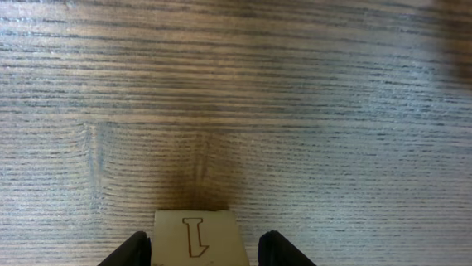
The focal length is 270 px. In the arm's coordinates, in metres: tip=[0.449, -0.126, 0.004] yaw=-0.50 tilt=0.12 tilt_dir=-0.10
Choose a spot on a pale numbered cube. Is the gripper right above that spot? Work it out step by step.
Pale numbered cube: pixel (200, 261)
Going straight down, the gripper lands at: (207, 245)
Error right in the image ≈ -0.003 m
Error up in the image ≈ 0.004 m
Image right, in the arm's axes = (cos(yaw), sin(yaw)) = (cos(-0.50), sin(-0.50)) = (0.878, -0.479)
Image up, in the arm's axes = (-sin(yaw), cos(yaw)) = (0.479, 0.878)
Move = error right · image right + error up · image up = -0.003 · (0.878, -0.479) + 0.004 · (0.479, 0.878) = (-0.001, 0.005) m
New position = tip + move = (0.449, -0.126) + (-0.001, 0.005) = (0.448, -0.121) m
Length of the move = √((-0.001)² + 0.005²) = 0.005 m
Lined up (within 0.02 m)? 0.005 < 0.02, so yes
